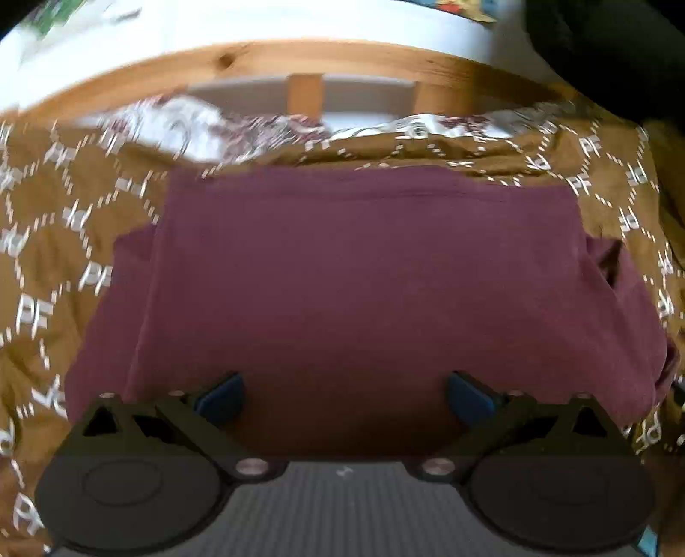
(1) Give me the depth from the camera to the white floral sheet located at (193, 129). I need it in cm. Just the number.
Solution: 30.9
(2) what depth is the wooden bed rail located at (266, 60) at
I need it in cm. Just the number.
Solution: 31.5
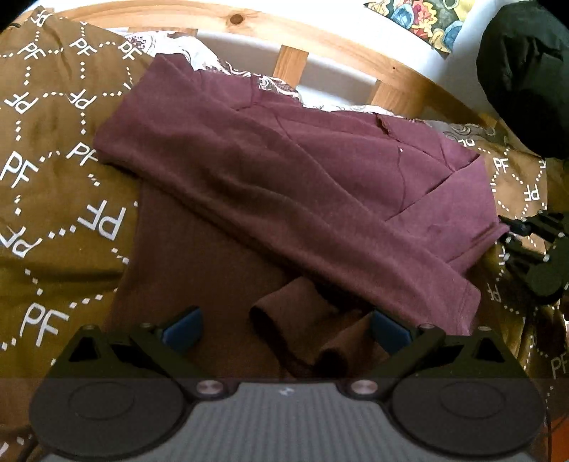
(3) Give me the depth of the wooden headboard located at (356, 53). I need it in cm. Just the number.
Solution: 34.7
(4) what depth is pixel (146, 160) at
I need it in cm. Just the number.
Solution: 17.9
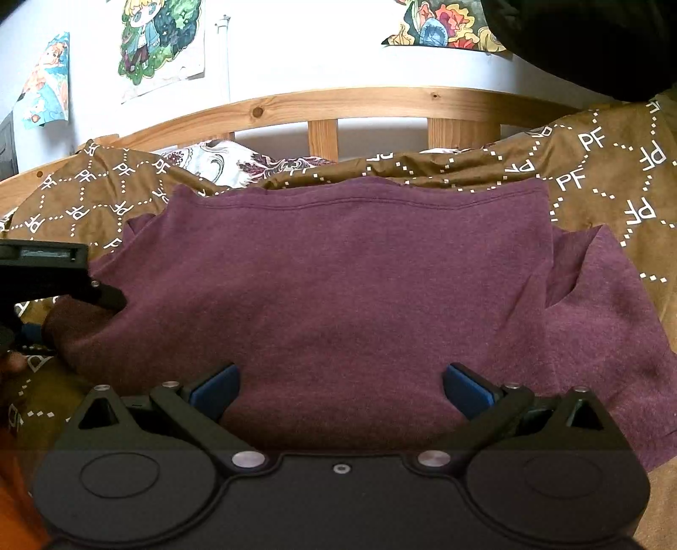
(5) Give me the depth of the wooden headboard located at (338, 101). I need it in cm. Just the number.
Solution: 42.3
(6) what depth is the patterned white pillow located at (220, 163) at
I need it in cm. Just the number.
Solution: 44.6
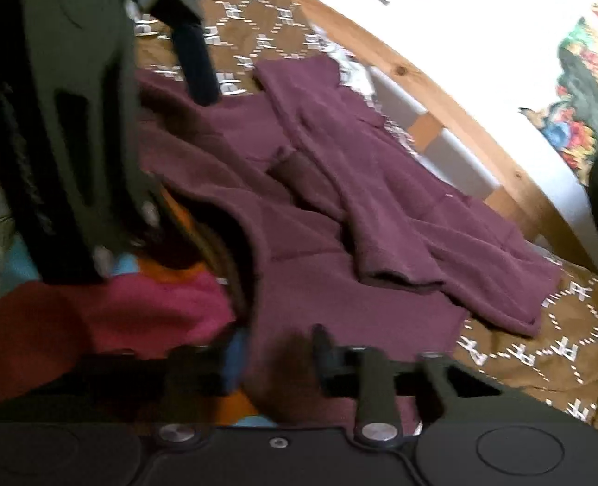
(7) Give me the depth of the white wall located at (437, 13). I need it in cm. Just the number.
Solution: 55.8
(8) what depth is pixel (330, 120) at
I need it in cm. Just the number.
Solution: 38.8
